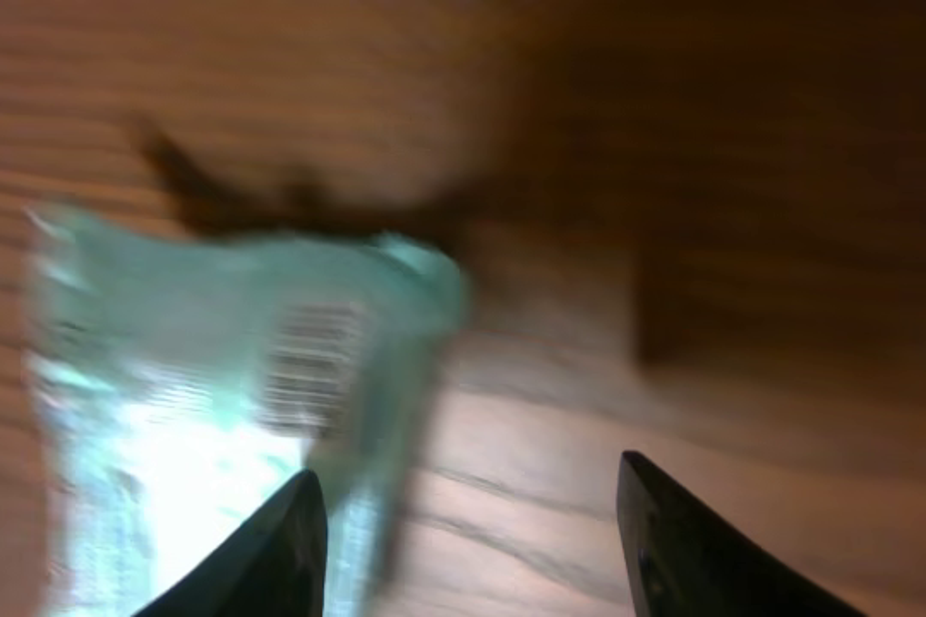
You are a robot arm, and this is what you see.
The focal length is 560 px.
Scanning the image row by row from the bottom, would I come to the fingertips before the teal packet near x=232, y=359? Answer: yes
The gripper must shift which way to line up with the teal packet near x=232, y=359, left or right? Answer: left
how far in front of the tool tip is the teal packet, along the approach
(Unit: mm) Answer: 41
